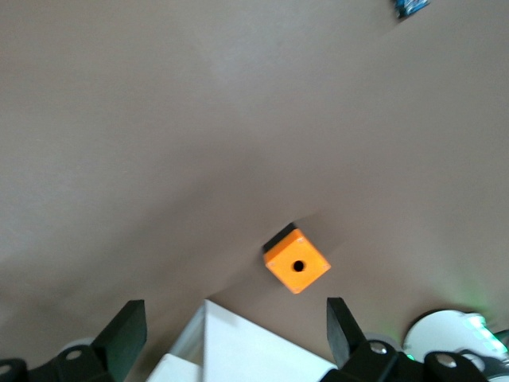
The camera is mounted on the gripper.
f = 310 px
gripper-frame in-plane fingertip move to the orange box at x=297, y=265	Right by 3.2 inches and down by 3.9 inches.
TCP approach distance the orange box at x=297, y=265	12.9 inches.
